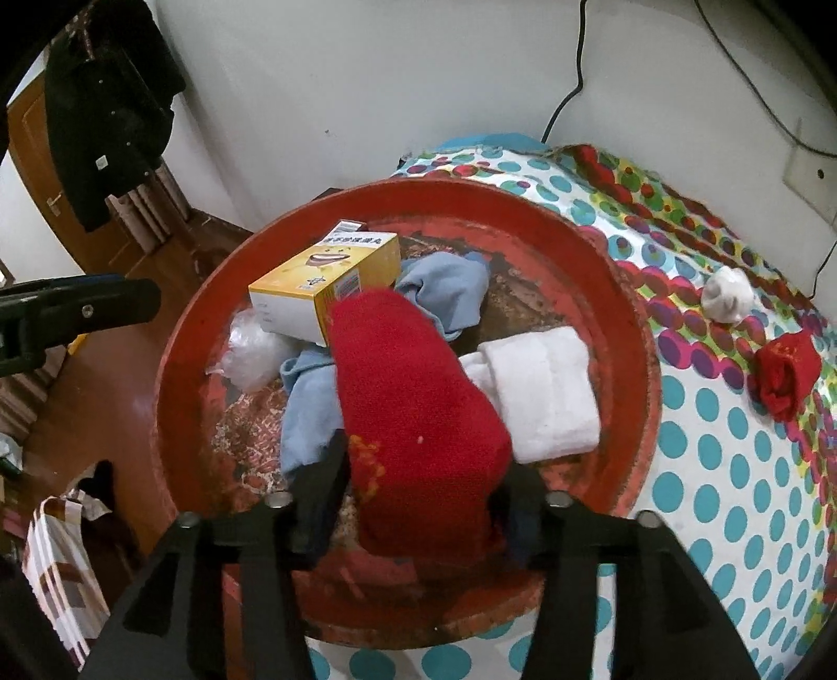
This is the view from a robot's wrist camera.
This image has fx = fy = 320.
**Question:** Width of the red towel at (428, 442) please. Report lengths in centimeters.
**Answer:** Something like 4.5 cm.

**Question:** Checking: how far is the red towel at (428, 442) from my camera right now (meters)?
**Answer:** 0.088 m or so.

